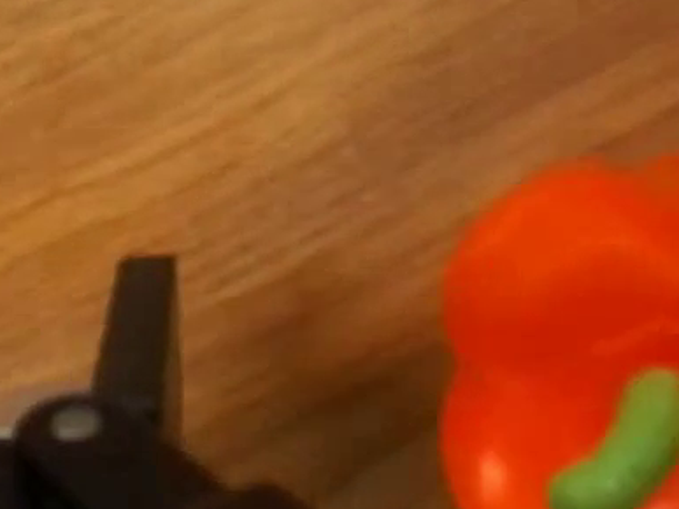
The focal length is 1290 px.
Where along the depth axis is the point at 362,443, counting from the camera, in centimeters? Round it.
Around 21 cm.

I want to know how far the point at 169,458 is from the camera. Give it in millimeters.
Maybe 114 mm.

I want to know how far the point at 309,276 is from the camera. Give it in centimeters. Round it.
About 20 cm.

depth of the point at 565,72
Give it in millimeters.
About 191 mm from the camera.

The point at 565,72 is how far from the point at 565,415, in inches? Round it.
Roughly 3 in in a straight line.

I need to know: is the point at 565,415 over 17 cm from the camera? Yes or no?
no

